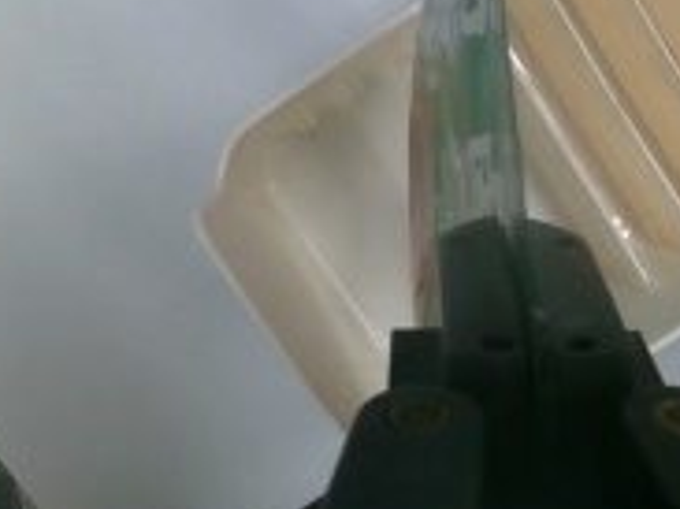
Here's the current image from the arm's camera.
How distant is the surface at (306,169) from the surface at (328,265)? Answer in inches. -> Approximately 1.7 in.
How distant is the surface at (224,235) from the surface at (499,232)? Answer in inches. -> Approximately 7.0 in.
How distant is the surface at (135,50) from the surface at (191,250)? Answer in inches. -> Approximately 3.4 in.
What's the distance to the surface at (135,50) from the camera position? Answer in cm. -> Approximately 34.7 cm.
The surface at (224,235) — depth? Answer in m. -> Approximately 0.283 m.
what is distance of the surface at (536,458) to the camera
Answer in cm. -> Approximately 8.0 cm.
